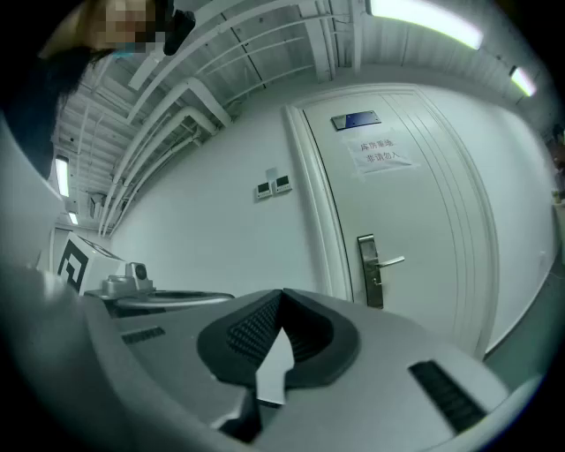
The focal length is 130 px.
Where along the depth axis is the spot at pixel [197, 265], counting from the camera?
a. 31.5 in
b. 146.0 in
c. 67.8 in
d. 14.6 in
a
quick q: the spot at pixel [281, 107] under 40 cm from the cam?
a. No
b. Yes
a
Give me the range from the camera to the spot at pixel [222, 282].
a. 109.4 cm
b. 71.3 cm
b
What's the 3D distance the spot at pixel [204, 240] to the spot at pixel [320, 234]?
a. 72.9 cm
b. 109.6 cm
a
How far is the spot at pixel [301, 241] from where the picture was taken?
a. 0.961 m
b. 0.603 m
b
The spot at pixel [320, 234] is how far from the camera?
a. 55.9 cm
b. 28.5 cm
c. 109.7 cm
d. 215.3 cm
a
